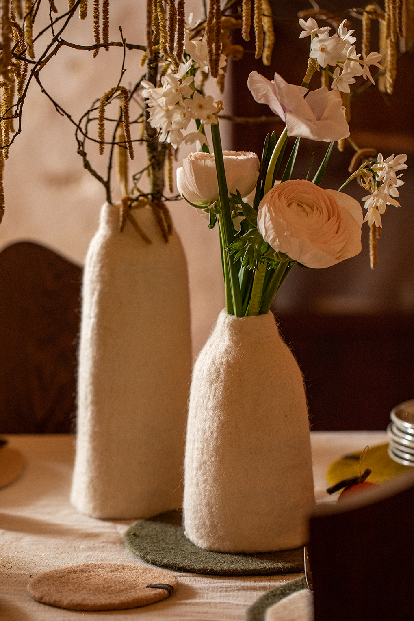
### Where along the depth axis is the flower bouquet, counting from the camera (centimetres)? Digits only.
74

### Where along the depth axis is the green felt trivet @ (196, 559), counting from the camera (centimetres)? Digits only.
75

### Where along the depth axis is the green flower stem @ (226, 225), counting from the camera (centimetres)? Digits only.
75

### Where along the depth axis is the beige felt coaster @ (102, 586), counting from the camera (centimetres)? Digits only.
69

